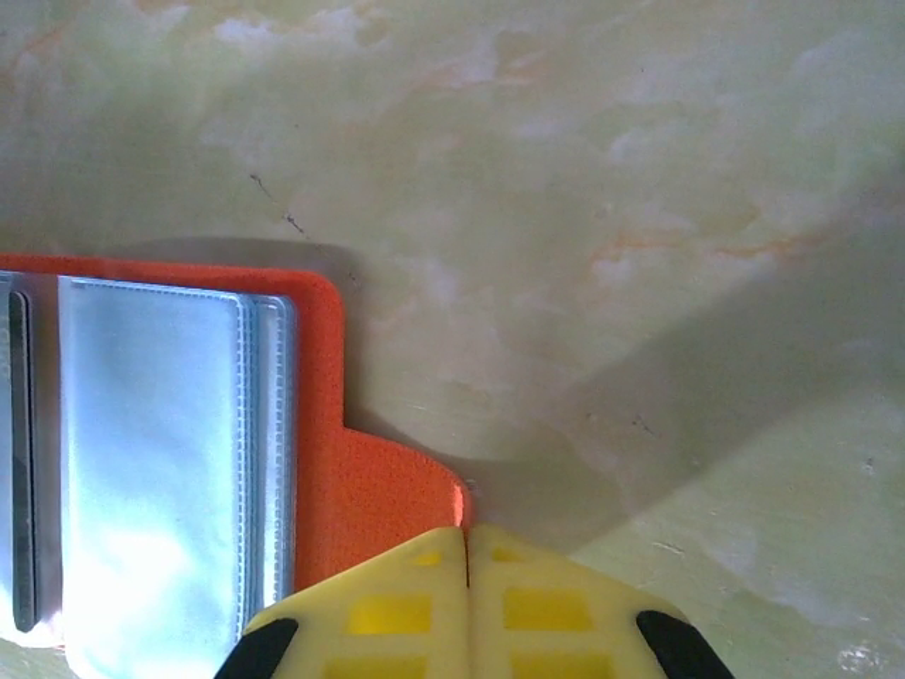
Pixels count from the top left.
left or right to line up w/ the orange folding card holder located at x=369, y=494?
From what I can see, left.

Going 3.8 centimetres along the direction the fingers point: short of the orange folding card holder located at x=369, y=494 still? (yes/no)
No.

